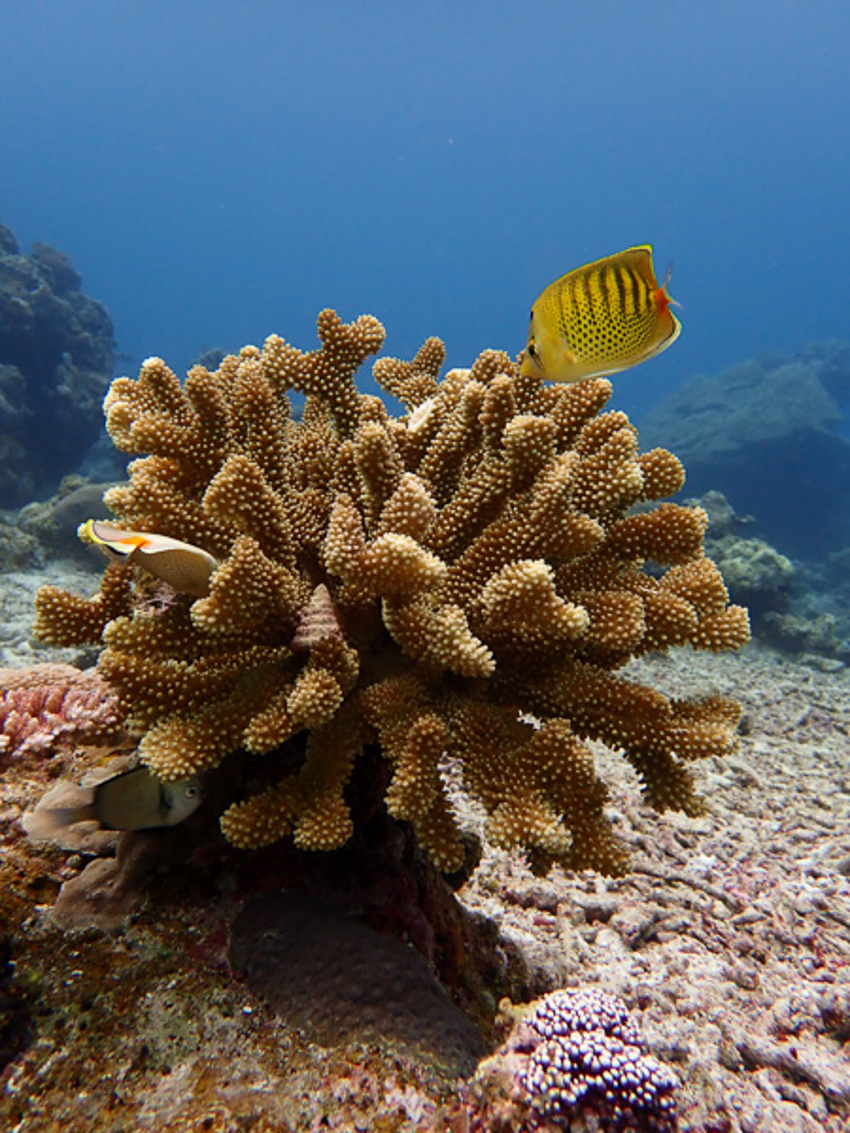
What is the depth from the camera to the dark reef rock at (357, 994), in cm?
37.1
